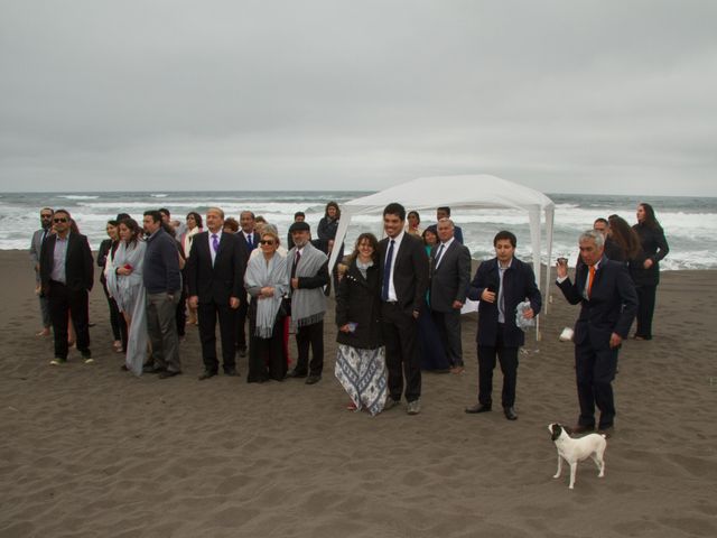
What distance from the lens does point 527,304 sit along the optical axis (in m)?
4.27

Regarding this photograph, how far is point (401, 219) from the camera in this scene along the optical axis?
4.64 meters

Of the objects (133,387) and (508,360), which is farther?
(133,387)

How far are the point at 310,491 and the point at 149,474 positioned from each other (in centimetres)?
119

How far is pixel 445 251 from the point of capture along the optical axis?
6.11 metres

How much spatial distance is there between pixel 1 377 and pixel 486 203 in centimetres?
628

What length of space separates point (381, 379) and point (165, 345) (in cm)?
261

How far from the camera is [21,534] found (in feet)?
10.5

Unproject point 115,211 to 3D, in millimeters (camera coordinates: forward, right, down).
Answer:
(36219, -15220, -3621)

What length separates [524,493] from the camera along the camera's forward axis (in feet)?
10.9

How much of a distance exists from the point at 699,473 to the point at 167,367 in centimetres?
495

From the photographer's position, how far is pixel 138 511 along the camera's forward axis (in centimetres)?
335

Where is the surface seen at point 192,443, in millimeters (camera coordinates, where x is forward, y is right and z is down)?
(4379, -1262, 1322)

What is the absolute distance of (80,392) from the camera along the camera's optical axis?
5.69 metres

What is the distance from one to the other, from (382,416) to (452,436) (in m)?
0.70

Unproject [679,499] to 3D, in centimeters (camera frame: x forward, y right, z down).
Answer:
(318, 177, 127)

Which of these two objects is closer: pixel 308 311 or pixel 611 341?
pixel 611 341

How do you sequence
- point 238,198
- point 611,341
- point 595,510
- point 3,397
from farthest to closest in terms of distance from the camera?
point 238,198
point 3,397
point 611,341
point 595,510

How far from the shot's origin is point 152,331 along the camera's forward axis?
6145 mm

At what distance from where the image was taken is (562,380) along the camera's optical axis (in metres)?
5.88

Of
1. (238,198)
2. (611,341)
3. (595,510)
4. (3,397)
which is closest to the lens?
(595,510)

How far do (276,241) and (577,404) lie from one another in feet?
10.4
